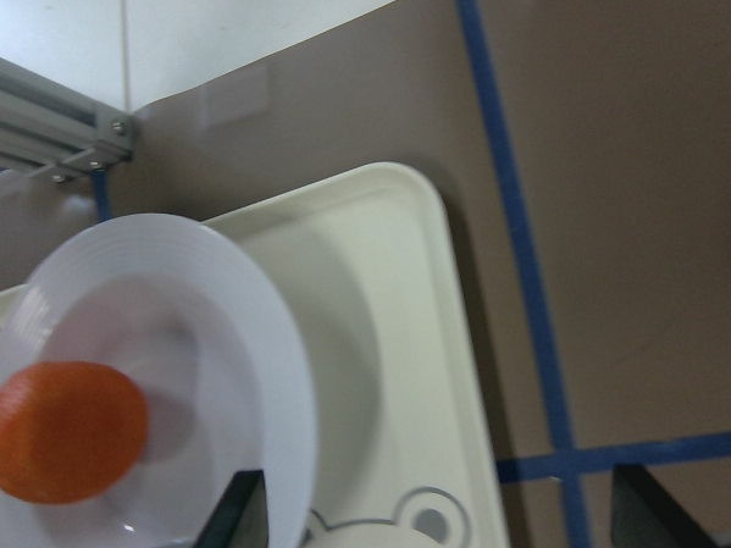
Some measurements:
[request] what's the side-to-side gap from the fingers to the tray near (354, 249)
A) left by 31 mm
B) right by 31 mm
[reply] A
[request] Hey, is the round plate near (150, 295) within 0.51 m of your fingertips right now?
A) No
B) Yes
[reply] B
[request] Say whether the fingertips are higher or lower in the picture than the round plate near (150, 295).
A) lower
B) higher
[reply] A
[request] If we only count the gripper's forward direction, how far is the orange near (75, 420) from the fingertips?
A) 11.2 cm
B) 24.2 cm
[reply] A
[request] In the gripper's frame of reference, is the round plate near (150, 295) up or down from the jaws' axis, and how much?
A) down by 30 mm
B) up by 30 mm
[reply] B
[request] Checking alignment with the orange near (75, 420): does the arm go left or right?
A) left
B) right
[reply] A
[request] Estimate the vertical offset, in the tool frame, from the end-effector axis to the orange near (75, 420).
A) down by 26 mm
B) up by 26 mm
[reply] A
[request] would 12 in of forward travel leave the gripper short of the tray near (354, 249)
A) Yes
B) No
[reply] B
